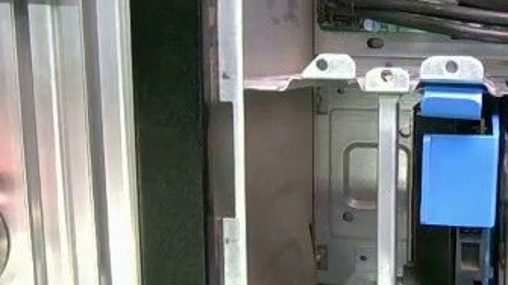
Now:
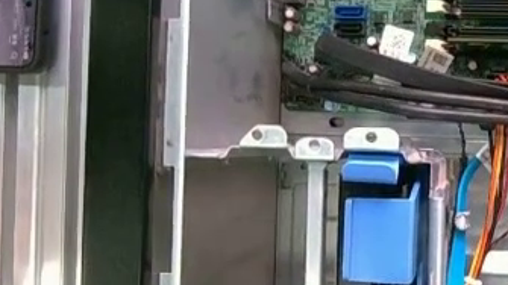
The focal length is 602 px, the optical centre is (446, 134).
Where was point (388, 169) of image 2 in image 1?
[472, 102]
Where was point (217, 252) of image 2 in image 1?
[263, 185]
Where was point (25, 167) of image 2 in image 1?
[43, 92]
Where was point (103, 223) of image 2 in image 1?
[159, 166]
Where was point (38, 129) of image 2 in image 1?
[54, 52]
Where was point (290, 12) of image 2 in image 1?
out of view
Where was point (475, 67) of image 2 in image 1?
out of view
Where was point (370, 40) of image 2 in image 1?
out of view
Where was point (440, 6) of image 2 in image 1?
out of view
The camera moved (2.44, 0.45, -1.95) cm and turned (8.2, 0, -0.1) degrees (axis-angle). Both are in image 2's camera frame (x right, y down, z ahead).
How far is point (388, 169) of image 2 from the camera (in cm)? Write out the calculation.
In image 1: (472, 102)
Lens distortion: small
Corrected for the turn = (472, 102) rotated by (-8.2, 0, 0.1) degrees = (472, 188)
Disparity in x = 472 - 388 = 84 px
Pixels from centre = 472 - 446 = 26 px
Depth = (focal length * move right - pixels from centre * move ahead) / disparity = (602 * 2.44 - 26 * (-1.95)) / 84 = (1468.88 - (-50.7)) / 84 = 1519.58 / 84 = 18.1 cm
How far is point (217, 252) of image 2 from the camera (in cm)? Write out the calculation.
In image 1: (263, 185)
Lens distortion: small
Corrected for the turn = (263, 185) rotated by (-8.2, 0, 0.1) degrees = (259, 273)
Disparity in x = 259 - 217 = 42 px
Pixels from centre = 259 - 446 = -187 px
Depth = (focal length * move right - pixels from centre * move ahead) / disparity = (602 * 2.44 - (-187) * (-1.95)) / 42 = (1468.88 - 364.65) / 42 = 1104.23 / 42 = 26.3 cm
